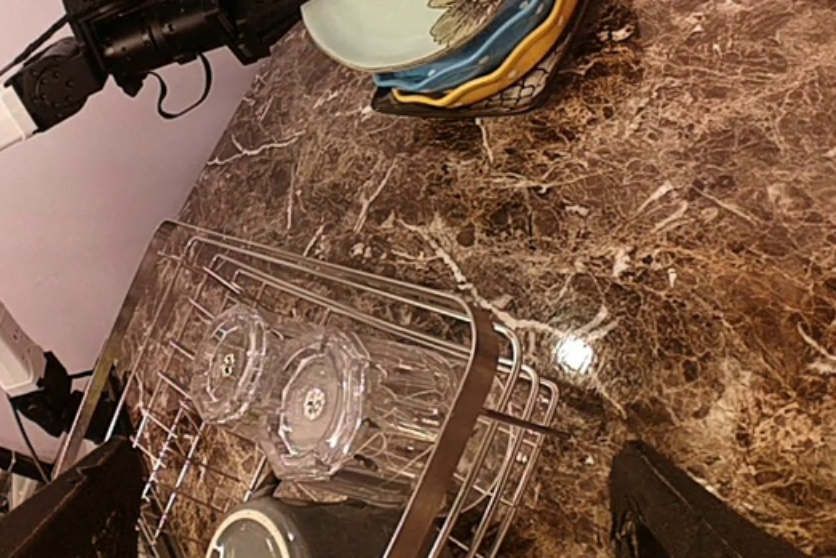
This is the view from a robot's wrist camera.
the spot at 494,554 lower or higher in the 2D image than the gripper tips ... lower
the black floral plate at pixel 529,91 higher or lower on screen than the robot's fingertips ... higher
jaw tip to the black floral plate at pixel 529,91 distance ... 29.0 centimetres
